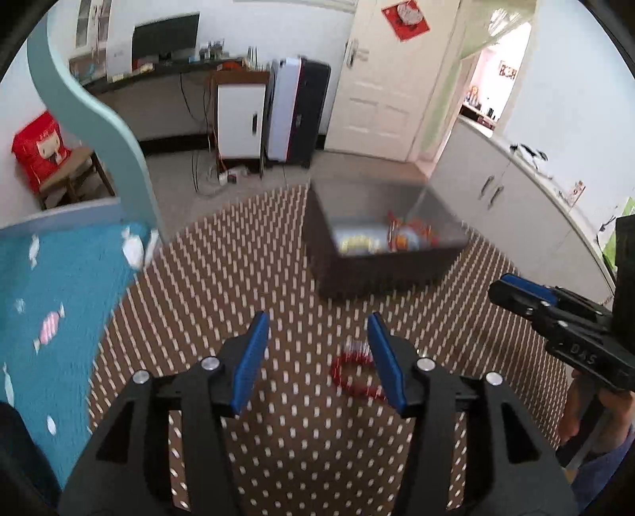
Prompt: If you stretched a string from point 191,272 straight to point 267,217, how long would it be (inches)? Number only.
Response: 4.3

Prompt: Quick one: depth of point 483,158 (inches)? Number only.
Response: 33.6

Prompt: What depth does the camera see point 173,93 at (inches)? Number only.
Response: 53.6

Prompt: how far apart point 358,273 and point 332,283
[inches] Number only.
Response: 0.9

